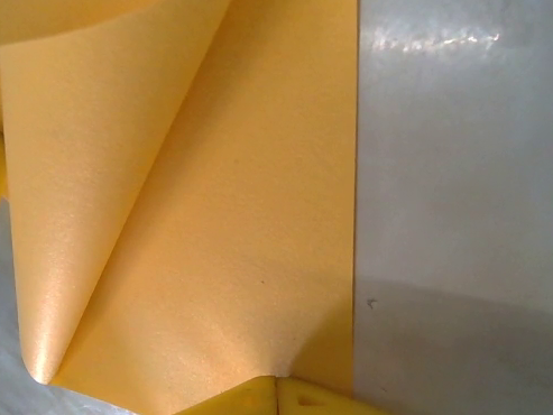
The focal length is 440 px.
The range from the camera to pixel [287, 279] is 7.8cm.
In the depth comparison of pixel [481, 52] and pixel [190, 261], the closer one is pixel [481, 52].
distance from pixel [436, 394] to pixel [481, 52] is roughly 5.2cm
